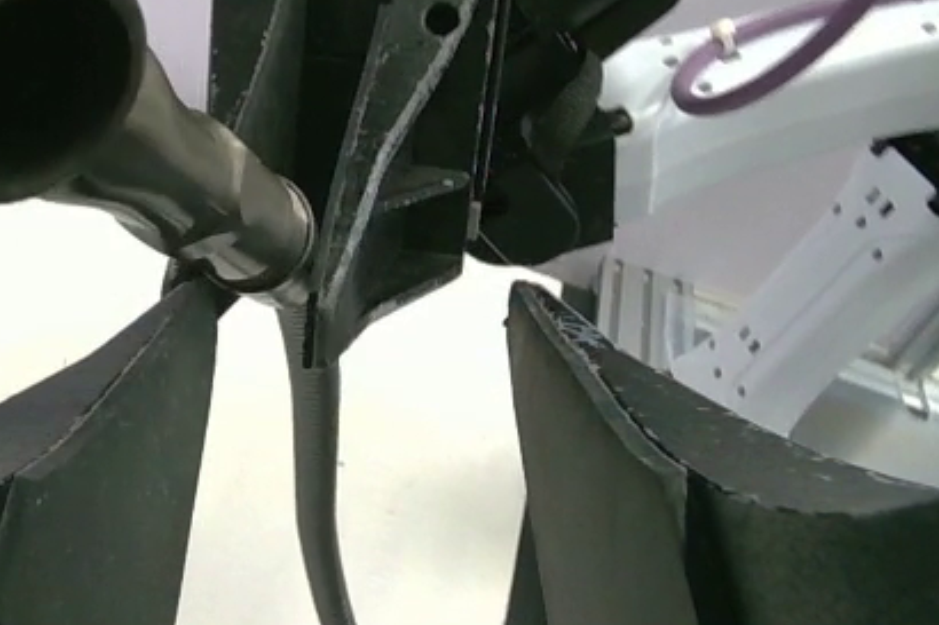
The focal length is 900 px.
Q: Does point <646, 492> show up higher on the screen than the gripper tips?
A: No.
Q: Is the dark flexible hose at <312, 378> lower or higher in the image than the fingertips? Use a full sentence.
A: In the image, the dark flexible hose at <312, 378> appears lower than the fingertips.
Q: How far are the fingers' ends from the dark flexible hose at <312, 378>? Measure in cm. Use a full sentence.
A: The straight-line distance between the gripper tips and the dark flexible hose at <312, 378> is 2.3 centimetres.
